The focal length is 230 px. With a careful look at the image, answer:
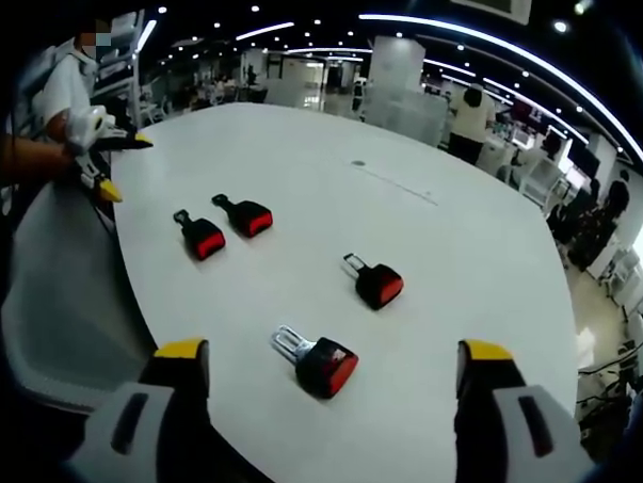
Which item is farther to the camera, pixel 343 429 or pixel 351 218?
pixel 351 218

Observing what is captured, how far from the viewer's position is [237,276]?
28.4cm

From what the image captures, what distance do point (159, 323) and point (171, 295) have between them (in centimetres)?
4.4

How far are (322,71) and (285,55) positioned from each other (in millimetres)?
1185

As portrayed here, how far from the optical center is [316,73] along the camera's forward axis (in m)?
5.039

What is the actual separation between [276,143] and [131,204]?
19.64 inches

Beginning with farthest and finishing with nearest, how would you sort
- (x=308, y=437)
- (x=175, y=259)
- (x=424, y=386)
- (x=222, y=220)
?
1. (x=222, y=220)
2. (x=175, y=259)
3. (x=424, y=386)
4. (x=308, y=437)

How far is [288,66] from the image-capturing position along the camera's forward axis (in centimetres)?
487.3

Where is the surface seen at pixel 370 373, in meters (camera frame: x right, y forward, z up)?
(0.052, 0.205, -0.139)

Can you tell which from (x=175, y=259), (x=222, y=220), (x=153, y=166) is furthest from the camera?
(x=153, y=166)

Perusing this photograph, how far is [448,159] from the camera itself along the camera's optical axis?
84.1 cm

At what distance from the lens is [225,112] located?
1.234 metres

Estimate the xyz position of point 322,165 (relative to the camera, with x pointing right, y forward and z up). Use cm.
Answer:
(0.3, 58.2, 20.3)

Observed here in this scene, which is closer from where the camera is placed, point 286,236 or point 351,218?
point 286,236

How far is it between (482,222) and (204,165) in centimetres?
76.0

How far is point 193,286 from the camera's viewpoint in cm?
26.3

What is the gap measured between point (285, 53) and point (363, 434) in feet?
23.394

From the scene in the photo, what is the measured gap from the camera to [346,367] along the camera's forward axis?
0.619 feet

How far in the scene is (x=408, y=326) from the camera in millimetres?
250

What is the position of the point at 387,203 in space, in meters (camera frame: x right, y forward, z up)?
(0.141, 0.464, 0.082)

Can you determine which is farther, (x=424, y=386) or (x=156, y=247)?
(x=156, y=247)

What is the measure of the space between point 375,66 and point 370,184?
4522 mm

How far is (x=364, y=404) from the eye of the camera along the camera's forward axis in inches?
7.02
